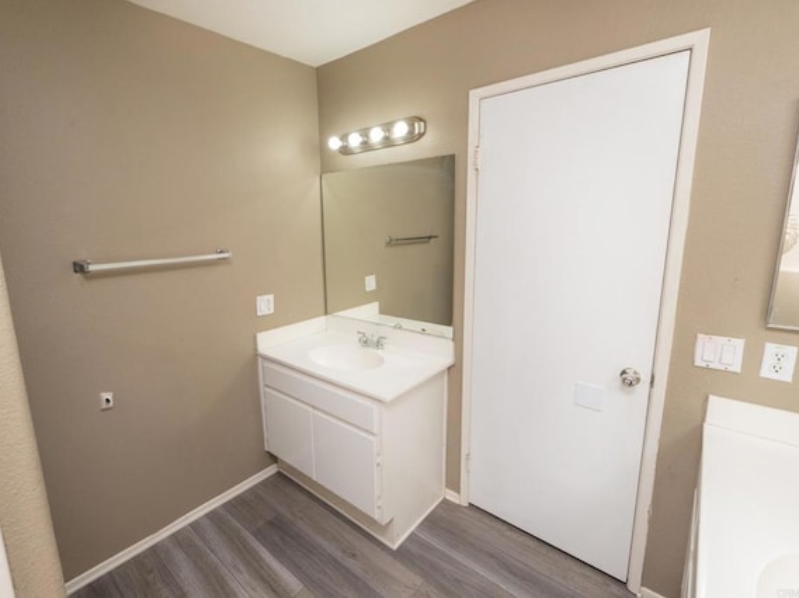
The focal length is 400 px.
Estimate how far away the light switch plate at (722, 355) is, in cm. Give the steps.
Endpoints: (694, 349), (743, 355)
Actual size: about 16.4 cm
Size in pixels = sqrt((743 - 694)^2 + (355 - 349)^2) = 49 px
Depth = focal length * actual size / size in pixels = 400 * 16.4 / 49 = 133.9 cm
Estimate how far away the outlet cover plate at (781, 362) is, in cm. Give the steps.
Endpoints: (782, 344), (775, 380)
Actual size: about 11.5 cm
Size in pixels = sqrt((782 - 775)^2 + (380 - 344)^2) = 37 px
Depth = focal length * actual size / size in pixels = 400 * 11.5 / 37 = 124.3 cm
